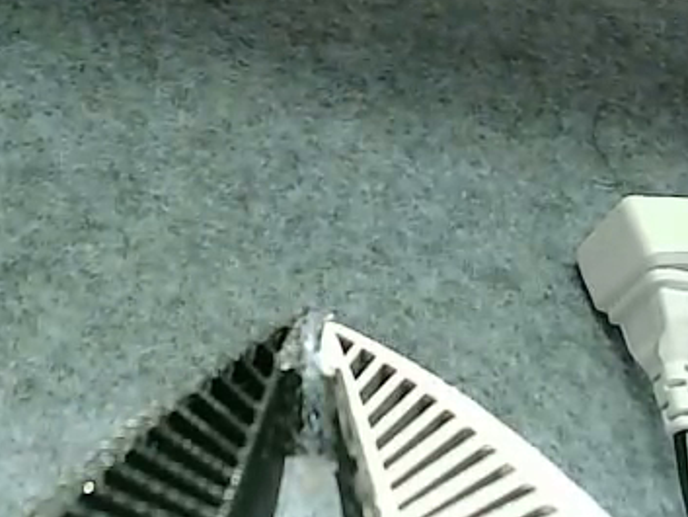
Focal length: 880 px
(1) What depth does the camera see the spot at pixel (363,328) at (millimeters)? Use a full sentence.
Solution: In this image, the depth of the spot at pixel (363,328) is roughly 210 millimeters.
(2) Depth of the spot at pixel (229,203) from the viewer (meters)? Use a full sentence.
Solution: From the lens, the spot at pixel (229,203) is about 0.222 meters away.
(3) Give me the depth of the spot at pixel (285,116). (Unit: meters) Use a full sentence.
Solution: The camera is separated from the spot at pixel (285,116) by 0.245 meters.
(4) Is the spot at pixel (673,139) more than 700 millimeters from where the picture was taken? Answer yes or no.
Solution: no
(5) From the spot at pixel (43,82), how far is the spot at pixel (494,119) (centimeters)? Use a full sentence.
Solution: The spot at pixel (43,82) and the spot at pixel (494,119) sit about 13.0 centimeters from each other.
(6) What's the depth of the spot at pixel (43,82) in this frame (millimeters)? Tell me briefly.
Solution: The depth of the spot at pixel (43,82) is 229 millimeters.
